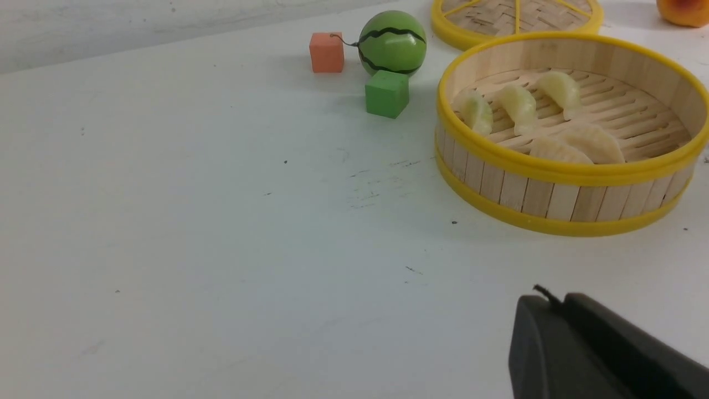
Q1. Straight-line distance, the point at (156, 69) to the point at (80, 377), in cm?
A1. Approximately 44.0 cm.

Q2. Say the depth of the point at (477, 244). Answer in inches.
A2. Depth: 15.5 in.

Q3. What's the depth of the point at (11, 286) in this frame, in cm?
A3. That's 39.6 cm.

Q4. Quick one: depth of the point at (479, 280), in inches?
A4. Maybe 14.5 in.

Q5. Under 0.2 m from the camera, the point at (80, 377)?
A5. no

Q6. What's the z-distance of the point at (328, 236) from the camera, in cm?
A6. It's roughly 41.1 cm from the lens.

